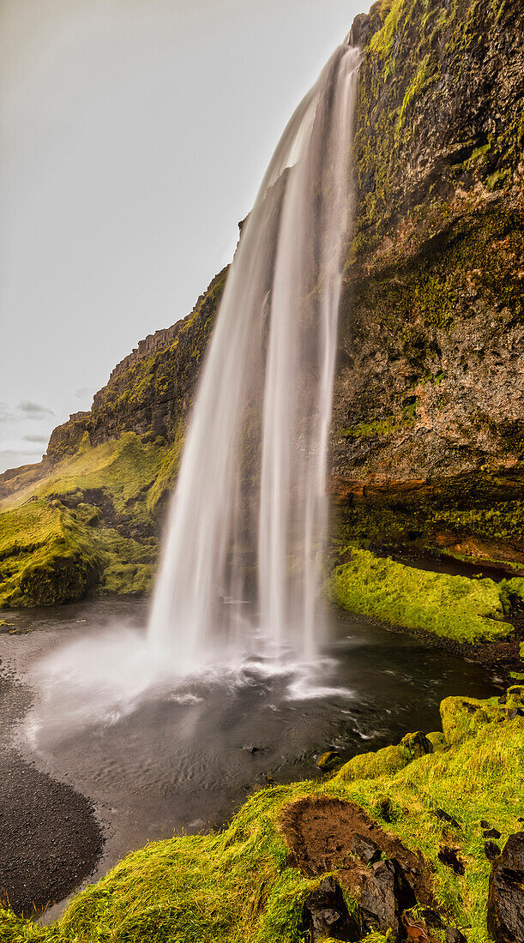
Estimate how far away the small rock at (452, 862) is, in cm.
380.5
